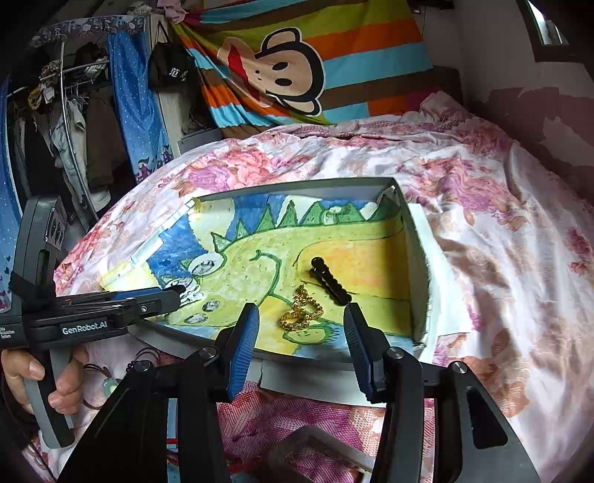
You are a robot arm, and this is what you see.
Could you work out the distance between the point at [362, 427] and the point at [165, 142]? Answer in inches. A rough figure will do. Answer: 61
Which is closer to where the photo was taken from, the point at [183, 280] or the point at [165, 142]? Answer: point at [183, 280]
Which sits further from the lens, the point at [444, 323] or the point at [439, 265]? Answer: point at [439, 265]
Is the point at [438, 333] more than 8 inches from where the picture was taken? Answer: no
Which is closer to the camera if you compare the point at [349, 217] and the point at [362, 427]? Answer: point at [362, 427]
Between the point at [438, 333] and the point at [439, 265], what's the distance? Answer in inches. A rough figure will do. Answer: 3
